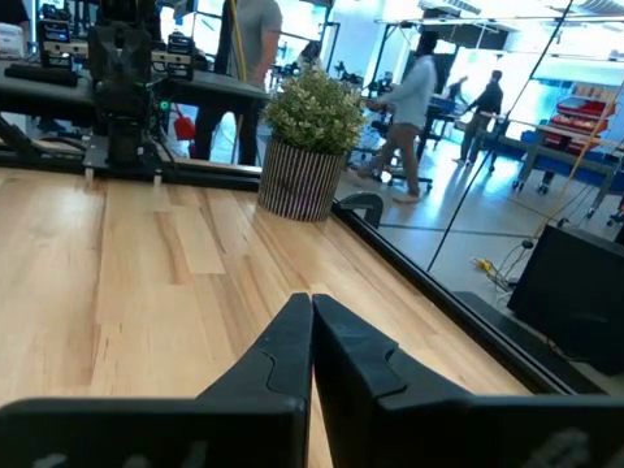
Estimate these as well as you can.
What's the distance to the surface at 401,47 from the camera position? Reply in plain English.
Roughly 4.67m from the viewpoint.
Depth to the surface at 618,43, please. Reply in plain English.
The camera is 4.15m from the surface at 618,43.
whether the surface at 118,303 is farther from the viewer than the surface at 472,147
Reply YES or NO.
NO
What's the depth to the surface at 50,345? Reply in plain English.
I'd estimate 0.30m.
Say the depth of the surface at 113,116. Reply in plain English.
Roughly 0.65m.
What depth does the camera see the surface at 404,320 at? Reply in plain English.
0.49m or so.
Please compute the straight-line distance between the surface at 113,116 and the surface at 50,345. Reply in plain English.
Just about 0.46m.
